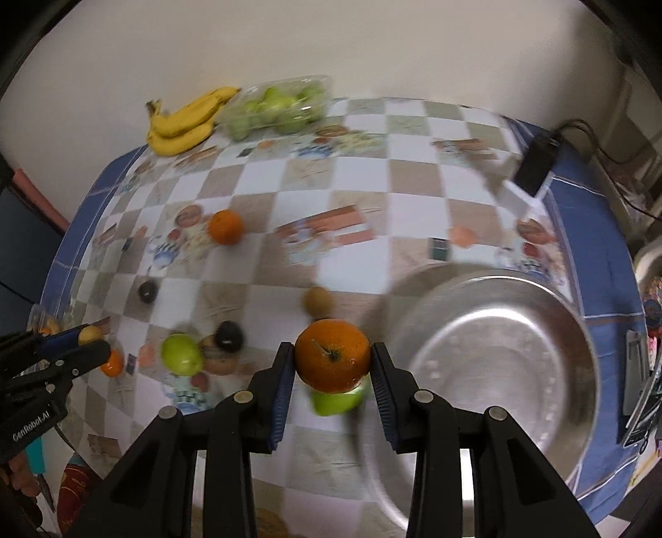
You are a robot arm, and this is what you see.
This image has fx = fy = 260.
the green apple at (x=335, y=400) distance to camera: 165 millimetres
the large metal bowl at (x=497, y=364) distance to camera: 181 millimetres
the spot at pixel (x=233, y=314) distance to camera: 238 millimetres
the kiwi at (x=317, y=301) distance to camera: 210 millimetres
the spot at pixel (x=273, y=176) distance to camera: 306 millimetres
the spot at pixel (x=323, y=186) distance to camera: 285 millimetres
